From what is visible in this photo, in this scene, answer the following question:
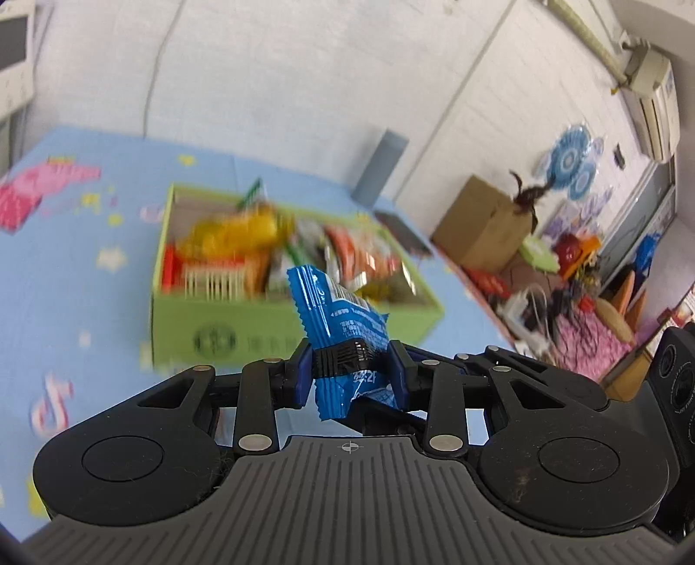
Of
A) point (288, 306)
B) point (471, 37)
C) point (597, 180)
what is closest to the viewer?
point (288, 306)

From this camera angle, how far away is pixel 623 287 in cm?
213.0

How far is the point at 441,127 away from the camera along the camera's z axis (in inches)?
31.03

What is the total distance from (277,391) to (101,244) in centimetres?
33.9

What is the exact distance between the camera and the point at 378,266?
1.108ft

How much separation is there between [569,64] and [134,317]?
4.291 feet

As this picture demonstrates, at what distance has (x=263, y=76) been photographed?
55.0 centimetres

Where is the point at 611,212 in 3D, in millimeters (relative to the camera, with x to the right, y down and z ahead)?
(1680, -392, 1594)

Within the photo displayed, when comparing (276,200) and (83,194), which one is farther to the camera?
(276,200)

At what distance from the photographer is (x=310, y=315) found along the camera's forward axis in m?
0.140

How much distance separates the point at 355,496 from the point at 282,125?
0.714 metres

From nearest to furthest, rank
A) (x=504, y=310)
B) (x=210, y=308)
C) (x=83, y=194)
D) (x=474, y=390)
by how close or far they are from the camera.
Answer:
(x=474, y=390) < (x=210, y=308) < (x=83, y=194) < (x=504, y=310)

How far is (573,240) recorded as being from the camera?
1.443 meters

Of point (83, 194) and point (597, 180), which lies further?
point (597, 180)

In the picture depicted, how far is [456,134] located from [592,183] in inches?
40.25

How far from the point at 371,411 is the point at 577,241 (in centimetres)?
178.1

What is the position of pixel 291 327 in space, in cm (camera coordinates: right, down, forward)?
(-5.2, 4.5, 26.1)

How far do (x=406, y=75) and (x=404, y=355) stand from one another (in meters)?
0.732

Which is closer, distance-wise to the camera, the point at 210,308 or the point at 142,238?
the point at 210,308

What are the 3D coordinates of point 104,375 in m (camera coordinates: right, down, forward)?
(-0.206, 0.085, 0.198)

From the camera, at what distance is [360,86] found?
64.0 centimetres

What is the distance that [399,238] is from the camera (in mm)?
682

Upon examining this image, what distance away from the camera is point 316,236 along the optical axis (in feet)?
1.136
